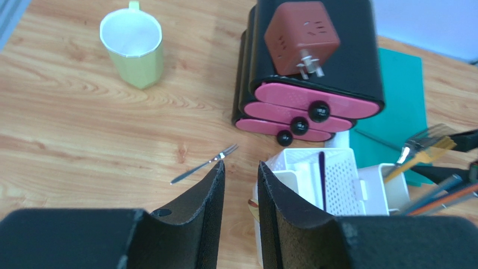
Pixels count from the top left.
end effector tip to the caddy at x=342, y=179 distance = 0.286 m
